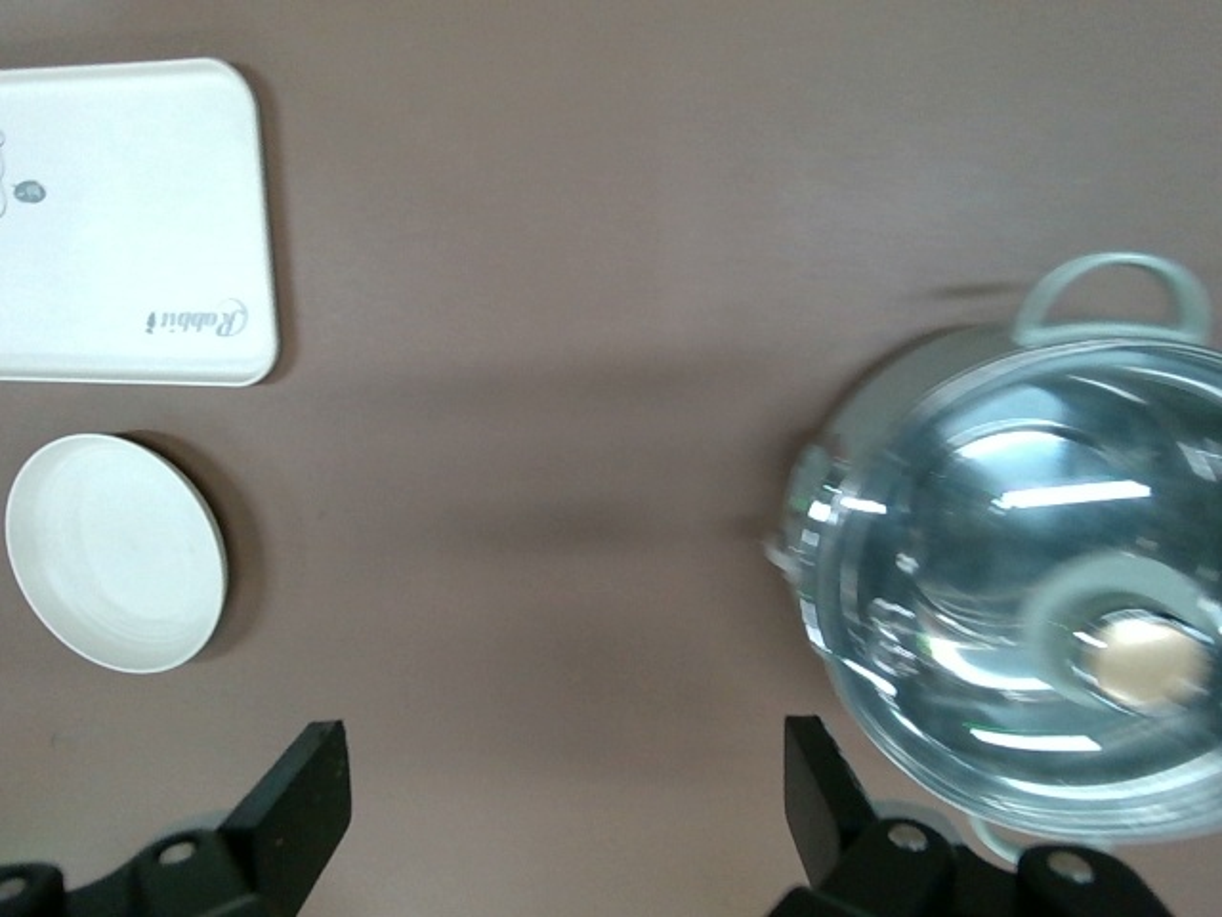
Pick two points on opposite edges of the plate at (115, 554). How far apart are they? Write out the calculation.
Real size ≈ 20.2 cm
Edge pixels: (33, 457), (202, 649)
Size in the image = sqrt((202 - 33)^2 + (649 - 457)^2) = 256 px
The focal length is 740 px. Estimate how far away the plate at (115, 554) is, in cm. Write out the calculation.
Distance from the camera = focal length * real size / size in the image = 740 * 20.2 / 256 = 58.4 cm
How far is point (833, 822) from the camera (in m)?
0.114
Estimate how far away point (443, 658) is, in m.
0.567
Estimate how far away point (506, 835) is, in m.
0.591
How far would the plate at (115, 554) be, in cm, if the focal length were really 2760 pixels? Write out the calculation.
Distance from the camera = focal length * real size / size in the image = 2760 * 20.2 / 256 = 217.8 cm
